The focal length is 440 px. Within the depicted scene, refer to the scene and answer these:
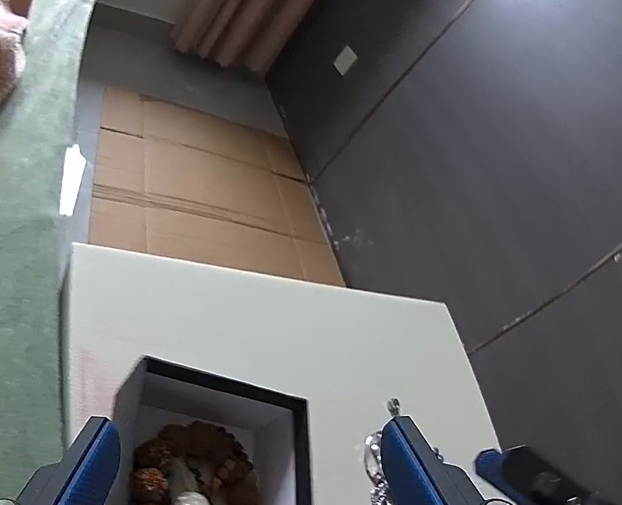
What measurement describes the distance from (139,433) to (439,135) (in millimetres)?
1005

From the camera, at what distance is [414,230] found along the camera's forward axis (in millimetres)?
1049

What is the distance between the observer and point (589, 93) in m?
0.723

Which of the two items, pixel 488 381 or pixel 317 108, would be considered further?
pixel 317 108

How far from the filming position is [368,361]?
0.392 meters

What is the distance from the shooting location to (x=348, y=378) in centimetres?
36.4

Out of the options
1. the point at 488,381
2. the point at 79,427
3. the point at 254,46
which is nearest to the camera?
the point at 79,427

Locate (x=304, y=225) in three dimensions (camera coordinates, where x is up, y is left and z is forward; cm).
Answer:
(7.8, 1.9, 126.4)

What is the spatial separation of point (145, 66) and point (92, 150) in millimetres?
548

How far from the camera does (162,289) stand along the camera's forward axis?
0.997 feet

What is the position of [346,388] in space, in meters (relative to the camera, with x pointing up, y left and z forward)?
(-0.113, -0.032, 0.355)

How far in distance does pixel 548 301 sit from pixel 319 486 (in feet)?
2.154

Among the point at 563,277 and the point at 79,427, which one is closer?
the point at 79,427

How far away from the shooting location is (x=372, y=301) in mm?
450

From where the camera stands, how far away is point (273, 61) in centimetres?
172.6

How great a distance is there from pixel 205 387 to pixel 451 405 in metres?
0.305

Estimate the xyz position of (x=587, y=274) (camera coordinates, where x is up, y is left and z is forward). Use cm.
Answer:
(-2.3, -51.9, 69.4)

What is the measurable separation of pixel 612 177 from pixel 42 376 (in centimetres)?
89.6

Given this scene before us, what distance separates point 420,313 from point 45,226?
398 millimetres

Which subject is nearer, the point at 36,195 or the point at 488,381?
the point at 36,195

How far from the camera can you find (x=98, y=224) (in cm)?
84.4

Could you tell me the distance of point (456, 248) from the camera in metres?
0.943

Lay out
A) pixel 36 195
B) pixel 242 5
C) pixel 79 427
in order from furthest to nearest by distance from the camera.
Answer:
pixel 242 5 → pixel 36 195 → pixel 79 427
